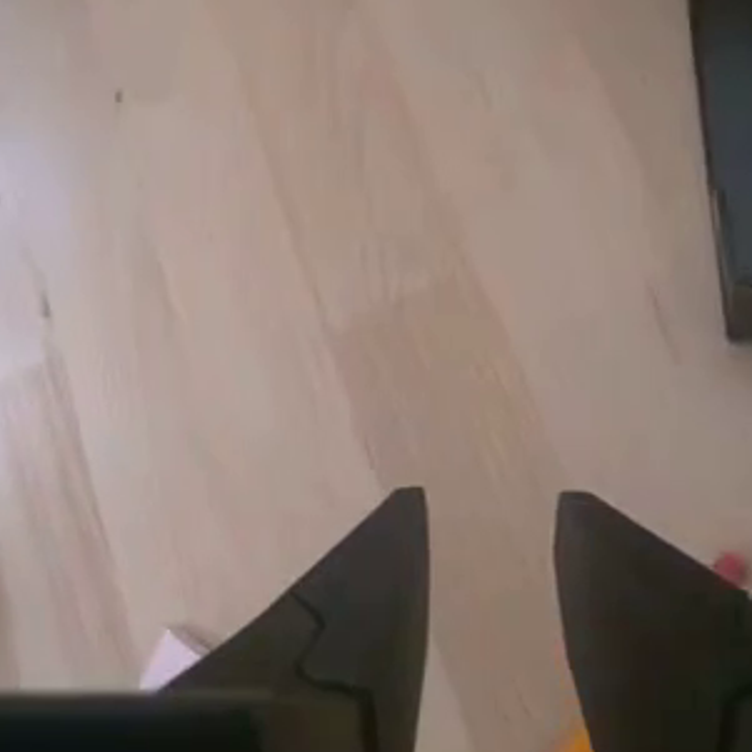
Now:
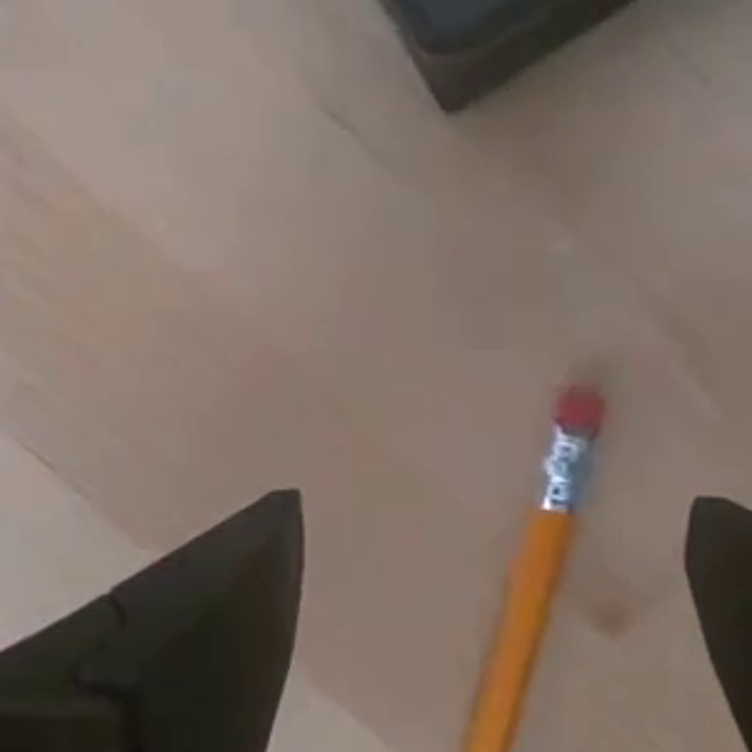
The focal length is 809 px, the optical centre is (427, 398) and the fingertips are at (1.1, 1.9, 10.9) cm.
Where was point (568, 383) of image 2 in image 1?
[732, 551]
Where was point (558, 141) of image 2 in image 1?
out of view
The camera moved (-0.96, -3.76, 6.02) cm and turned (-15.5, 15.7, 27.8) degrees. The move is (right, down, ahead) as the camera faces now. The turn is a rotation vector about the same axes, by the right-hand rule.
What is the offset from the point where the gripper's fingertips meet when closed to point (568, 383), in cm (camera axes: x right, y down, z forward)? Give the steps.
Same point in image 1: (732, 551)
Lens distortion: small
Without the rotation = (732, 551) rotated by (15.5, -15.7, -27.8) degrees = (487, 235)
Shift in y = 235 − 383 = -148 px
Pixels from centre = 235 − 398 = -163 px
Depth = (focal length × move down − pixels from centre × move ahead) ÷ shift = (809 × (-3.76) − (-163) × 6.02) ÷ (-148) = (-3041.84 − (-981.26)) ÷ (-148) = -2060.58 ÷ (-148) = 13.9 cm
Right of the camera = (x − centre x) × depth ÷ focal length = (568 − 427) × 13.9 ÷ 809 = 2.4 cm
Down from the camera = (y − centre y) × depth ÷ focal length = (383 − 398) × 13.9 ÷ 809 = -0.3 cm
From the fingertips = (right, down, depth) − fingertips = (2.4, -0.3, 13.9) − (1.1, 1.9, 10.9) = (1.3, -2.2, 3.0) cm
Between the fingers? no
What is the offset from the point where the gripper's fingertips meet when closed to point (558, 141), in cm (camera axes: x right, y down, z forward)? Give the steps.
Same point in image 1: out of view, so can't triangulate
Estimated depth ≈ 12.7 cm
Right of the camera = (x − centre x) × depth ÷ focal length = (558 − 427) × 12.7 ÷ 809 = 2.1 cm
Down from the camera = (y − centre y) × depth ÷ focal length = (141 − 398) × 12.7 ÷ 809 = -4.0 cm
From the fingertips = (right, down, depth) − fingertips = (2.1, -4.0, 12.7) − (1.1, 1.9, 10.9) = (1.0, -5.9, 1.8) cm
Between the fingers? no
